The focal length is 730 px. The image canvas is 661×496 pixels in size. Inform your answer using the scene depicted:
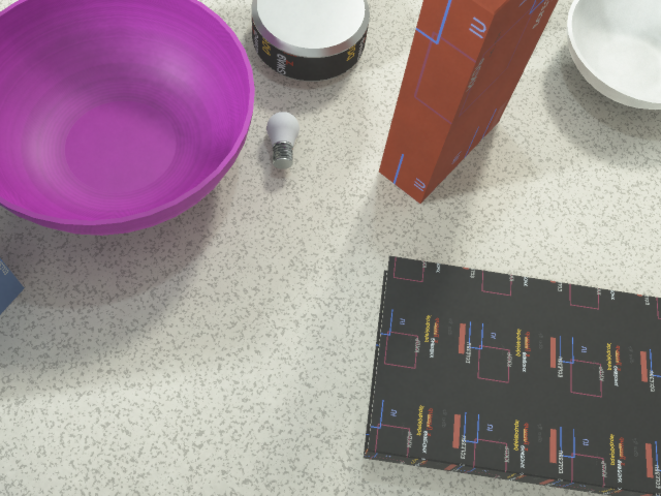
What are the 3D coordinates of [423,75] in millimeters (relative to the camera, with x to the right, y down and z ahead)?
(51, -94, 396)

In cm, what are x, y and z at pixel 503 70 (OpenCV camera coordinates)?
(10.2, -10.4, 42.6)

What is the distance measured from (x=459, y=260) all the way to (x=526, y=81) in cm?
16.4

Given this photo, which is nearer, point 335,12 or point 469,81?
point 469,81

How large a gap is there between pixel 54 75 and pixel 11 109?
3.8 centimetres

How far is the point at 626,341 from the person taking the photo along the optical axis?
1.437 feet

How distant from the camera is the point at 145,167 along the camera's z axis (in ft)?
1.593

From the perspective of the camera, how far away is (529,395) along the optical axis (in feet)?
1.375

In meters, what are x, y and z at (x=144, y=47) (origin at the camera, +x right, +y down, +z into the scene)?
(-0.130, -0.140, 0.505)

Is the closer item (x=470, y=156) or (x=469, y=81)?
(x=469, y=81)

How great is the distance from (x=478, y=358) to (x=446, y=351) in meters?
0.019

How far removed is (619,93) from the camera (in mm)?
507

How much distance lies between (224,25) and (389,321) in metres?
0.217

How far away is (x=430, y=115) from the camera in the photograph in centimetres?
41.7

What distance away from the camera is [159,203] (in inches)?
18.42

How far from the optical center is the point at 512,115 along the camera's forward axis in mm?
533

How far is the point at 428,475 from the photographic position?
41.8 centimetres

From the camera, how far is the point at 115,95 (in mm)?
507

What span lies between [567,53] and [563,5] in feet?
0.160

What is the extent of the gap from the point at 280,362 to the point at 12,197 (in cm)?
18.9
